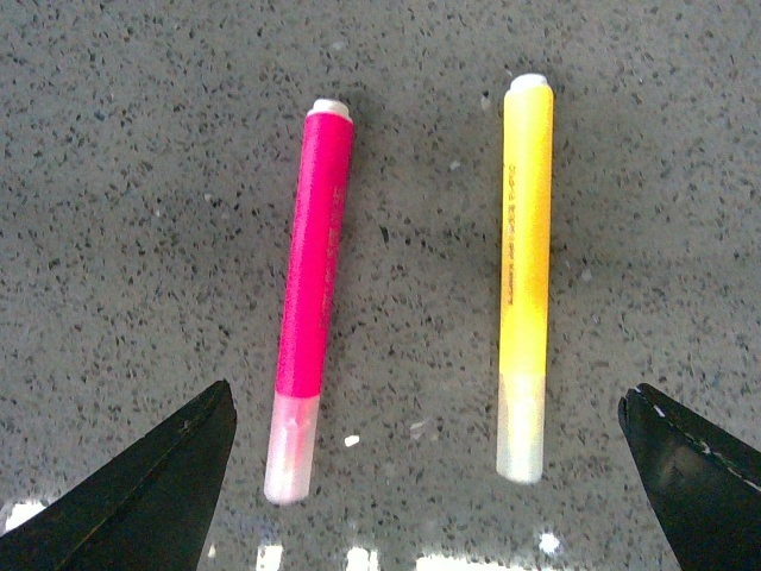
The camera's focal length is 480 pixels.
**Edge to edge, how wide is the pink pen? (Unit: cm) Return JSON.**
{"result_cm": 1.5}

**Give me the range from the camera to the pink pen. (Unit: cm) Return JSON.**
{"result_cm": 14.9}

**How long is the pink pen please? (Unit: cm) Return JSON.**
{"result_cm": 13.3}

